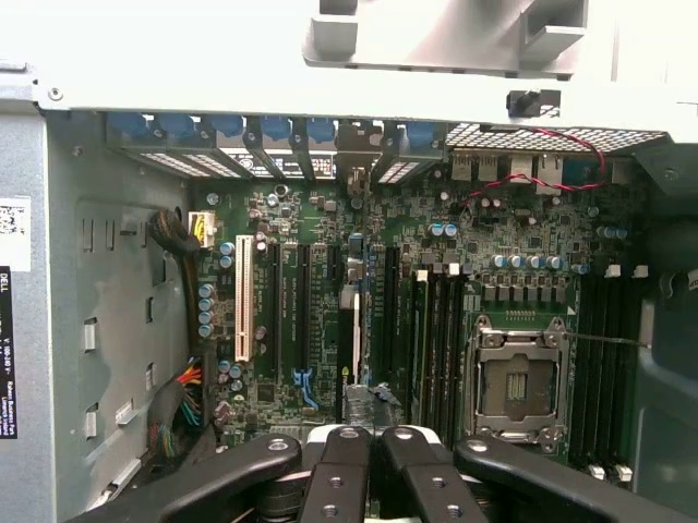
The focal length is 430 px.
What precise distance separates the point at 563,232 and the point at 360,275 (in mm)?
170

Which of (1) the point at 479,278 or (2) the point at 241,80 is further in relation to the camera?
(1) the point at 479,278

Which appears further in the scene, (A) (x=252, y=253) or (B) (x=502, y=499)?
(A) (x=252, y=253)

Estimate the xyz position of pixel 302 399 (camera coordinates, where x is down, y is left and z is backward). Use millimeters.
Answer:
(96, 33, -309)

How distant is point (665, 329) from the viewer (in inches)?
11.63

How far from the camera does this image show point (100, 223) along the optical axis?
0.189m

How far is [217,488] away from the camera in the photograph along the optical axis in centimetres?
8.5

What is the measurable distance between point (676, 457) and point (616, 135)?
0.715ft

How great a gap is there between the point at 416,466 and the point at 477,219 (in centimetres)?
23.6

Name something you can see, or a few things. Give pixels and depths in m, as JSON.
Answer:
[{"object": "green motherboard", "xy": [317, 217], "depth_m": 0.301}, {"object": "gpu", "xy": [354, 333], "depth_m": 0.227}]

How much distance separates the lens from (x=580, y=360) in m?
0.314

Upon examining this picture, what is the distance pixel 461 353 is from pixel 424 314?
0.056m

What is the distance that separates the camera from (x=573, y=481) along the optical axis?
88mm

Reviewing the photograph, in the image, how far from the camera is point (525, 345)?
1.009 feet

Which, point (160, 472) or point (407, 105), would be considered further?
point (160, 472)

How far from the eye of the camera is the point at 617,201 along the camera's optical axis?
0.308m

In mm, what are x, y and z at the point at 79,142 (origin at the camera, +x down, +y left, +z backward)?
(-50, 107, -170)

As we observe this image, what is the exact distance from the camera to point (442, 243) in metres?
0.305
